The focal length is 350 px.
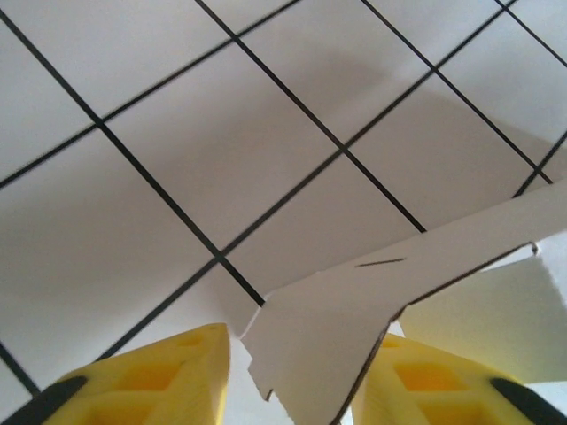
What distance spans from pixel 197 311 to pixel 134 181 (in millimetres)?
77

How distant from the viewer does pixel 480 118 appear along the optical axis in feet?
0.801

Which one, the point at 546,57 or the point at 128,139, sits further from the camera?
the point at 546,57

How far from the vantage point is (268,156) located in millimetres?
206

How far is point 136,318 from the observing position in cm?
17.0

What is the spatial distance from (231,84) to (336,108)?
0.067m

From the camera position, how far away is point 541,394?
0.197 m

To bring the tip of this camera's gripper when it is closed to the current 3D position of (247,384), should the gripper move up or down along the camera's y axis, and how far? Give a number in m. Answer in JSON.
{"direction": "down", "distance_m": 0.049}

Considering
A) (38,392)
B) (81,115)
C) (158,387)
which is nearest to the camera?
(158,387)

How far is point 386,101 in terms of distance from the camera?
0.764 feet

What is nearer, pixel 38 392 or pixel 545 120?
pixel 38 392

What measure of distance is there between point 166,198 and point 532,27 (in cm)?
31.2

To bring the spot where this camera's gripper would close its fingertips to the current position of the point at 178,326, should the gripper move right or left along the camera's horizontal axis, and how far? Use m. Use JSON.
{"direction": "left", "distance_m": 0.052}

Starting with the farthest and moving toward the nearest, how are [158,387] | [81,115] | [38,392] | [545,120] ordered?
[545,120] > [81,115] > [38,392] > [158,387]

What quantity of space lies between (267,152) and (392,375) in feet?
0.522

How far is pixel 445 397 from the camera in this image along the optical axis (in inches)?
2.33

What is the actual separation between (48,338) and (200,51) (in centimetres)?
17.8

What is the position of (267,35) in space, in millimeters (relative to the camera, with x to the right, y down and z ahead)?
(-10, -118, 229)

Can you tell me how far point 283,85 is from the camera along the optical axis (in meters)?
0.221

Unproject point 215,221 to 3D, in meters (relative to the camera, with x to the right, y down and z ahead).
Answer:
(-0.036, 0.004, 0.190)

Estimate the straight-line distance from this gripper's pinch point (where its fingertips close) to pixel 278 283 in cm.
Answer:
9.4

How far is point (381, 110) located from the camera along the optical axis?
0.230m

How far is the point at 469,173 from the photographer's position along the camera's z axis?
0.230 m

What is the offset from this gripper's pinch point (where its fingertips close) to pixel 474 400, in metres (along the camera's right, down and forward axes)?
(0.031, -0.003, -0.036)

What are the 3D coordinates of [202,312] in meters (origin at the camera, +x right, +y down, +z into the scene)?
(-0.040, 0.049, 0.176)

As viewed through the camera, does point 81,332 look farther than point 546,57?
No

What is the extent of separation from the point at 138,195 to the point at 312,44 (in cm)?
15.0
